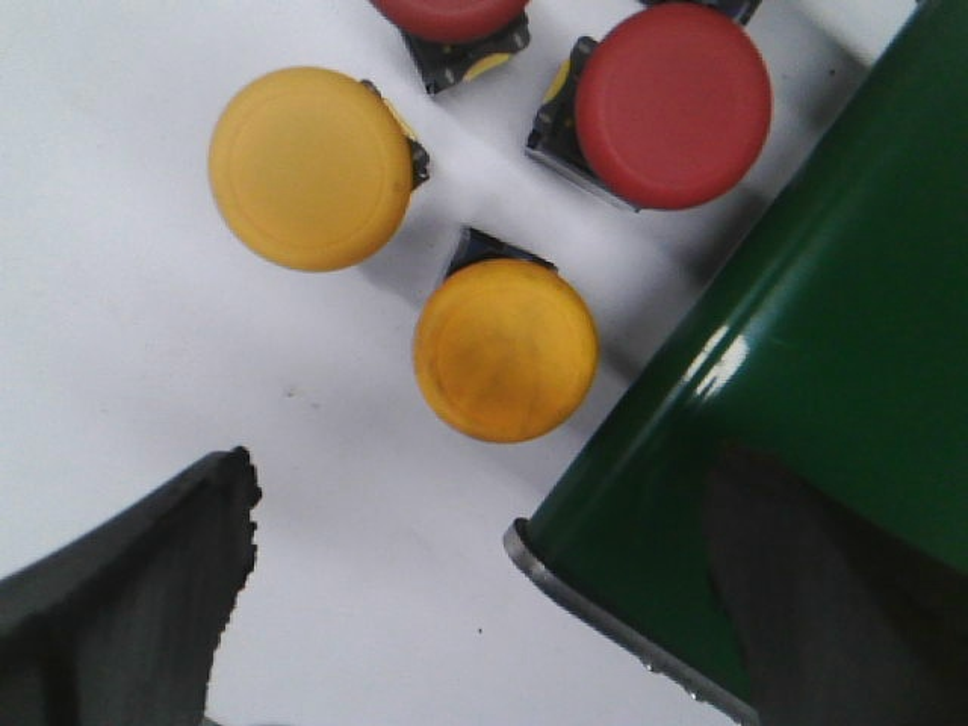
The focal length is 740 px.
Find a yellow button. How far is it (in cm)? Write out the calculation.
Pixel: (310, 173)
Edges: (209, 169), (410, 169)
Size in the image = 410 − 209 = 201 px
Real size ≈ 3.8 cm
Distance = focal length × real size / size in the image = 740 × 3.8 / 201 = 14.0 cm
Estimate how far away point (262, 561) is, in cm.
23.3
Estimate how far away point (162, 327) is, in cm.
21.9
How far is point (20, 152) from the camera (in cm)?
20.8
